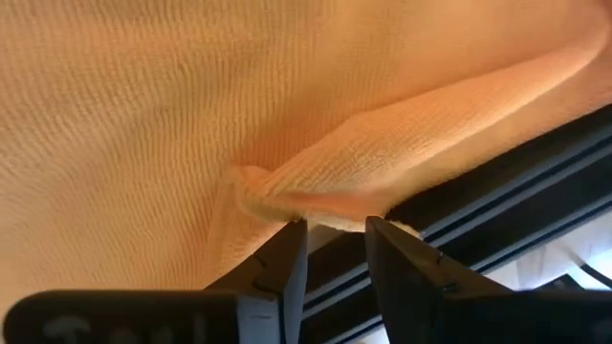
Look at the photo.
1. Is the separation between the cloth at pixel (211, 118) and the tool tip below 0.034 m? (Y/N)
N
